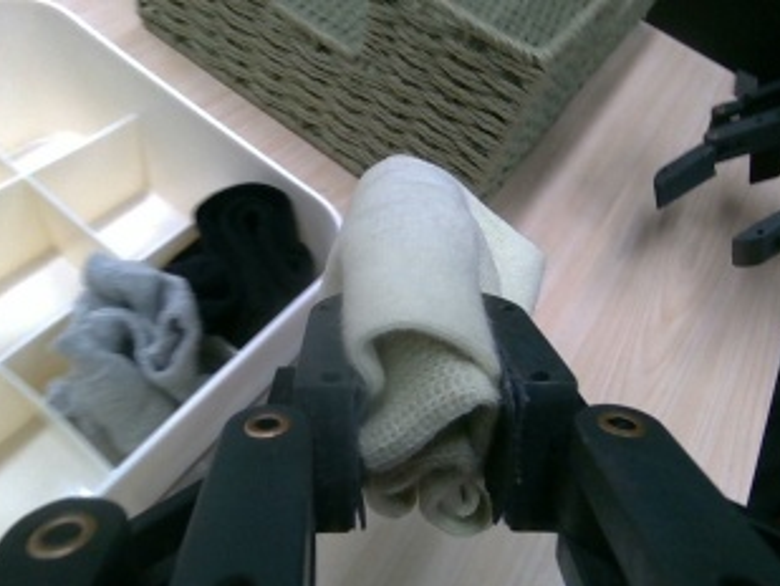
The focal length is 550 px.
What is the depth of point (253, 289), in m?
0.193
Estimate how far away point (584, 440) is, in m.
0.066
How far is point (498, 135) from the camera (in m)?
0.257
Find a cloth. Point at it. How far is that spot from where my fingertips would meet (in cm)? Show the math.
Where the fingertips would meet: at (408, 339), depth ≈ 11.4 cm
Cloth: at (127, 342), depth ≈ 17.7 cm
Ahead = object depth − fingertip depth = 17.7 − 11.4 = 6.3 cm
Right of the fingertips ≈ -8.6 cm
Down from the fingertips ≈ 0.5 cm
Distance = √(ahead² + right² + down²) = √(6.3² + (-8.6)² + 0.5²) = 10.7 cm
